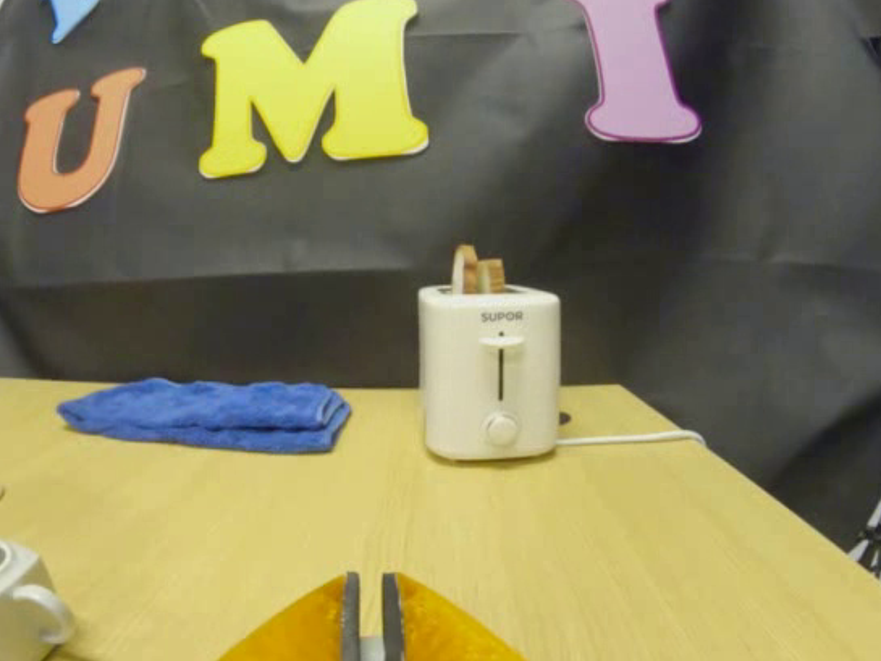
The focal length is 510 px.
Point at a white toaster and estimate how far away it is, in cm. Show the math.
Location: (485, 330)
Edges: (421, 373), (560, 373)
Apparent size = 560 - 421 = 139 px
True size ≈ 12.4 cm
Distance = focal length × true size / apparent size = 510 × 12.4 / 139 = 45.5 cm
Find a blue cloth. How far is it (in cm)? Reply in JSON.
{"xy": [278, 419], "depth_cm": 52.8}
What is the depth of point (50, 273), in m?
0.797
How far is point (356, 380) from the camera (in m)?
0.723
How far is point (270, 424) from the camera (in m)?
0.531
